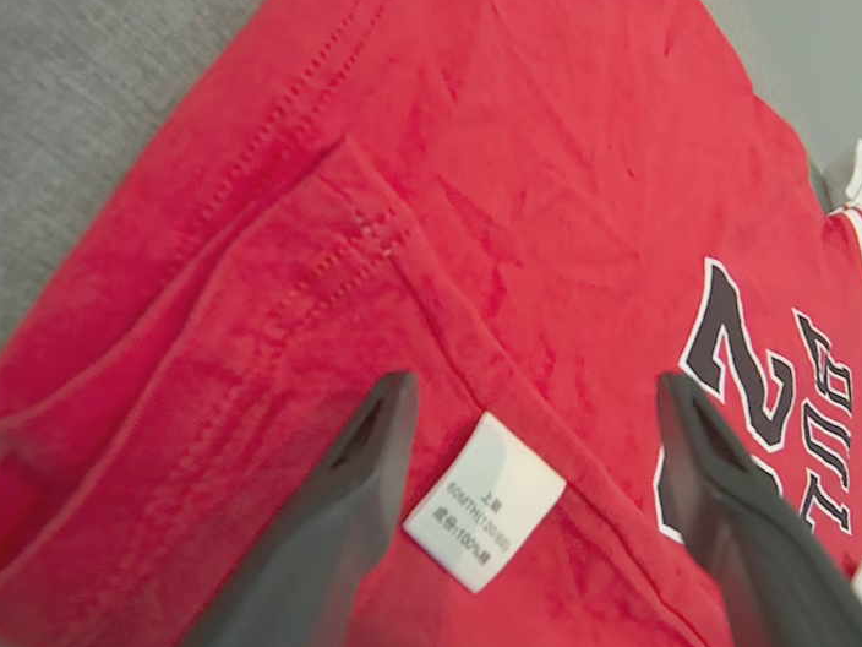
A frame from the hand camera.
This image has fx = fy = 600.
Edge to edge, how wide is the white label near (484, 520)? approx. 3.0cm
